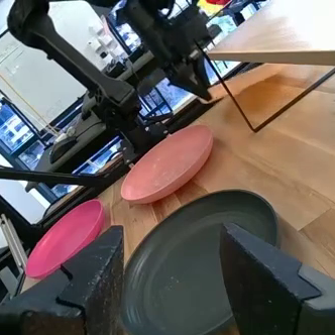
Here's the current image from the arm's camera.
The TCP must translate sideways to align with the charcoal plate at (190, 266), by 4.5 centimeters to the right.
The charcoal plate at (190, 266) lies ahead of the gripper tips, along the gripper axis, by 21.3 centimeters.
